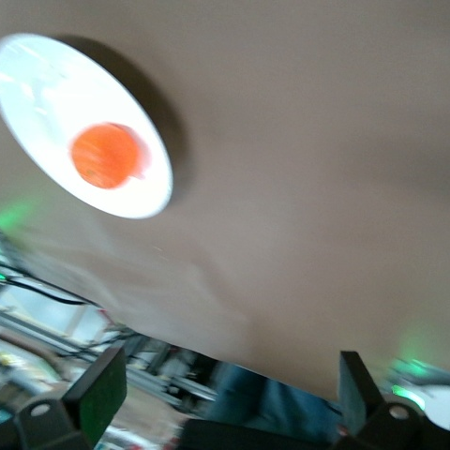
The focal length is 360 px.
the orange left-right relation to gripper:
left
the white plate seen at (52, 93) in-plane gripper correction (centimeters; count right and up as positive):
-22, +18
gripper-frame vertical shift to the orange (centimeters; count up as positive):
+11
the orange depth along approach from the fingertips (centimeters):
24
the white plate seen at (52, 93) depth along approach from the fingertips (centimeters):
26
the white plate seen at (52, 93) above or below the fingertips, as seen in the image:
above
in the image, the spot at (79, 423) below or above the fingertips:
below
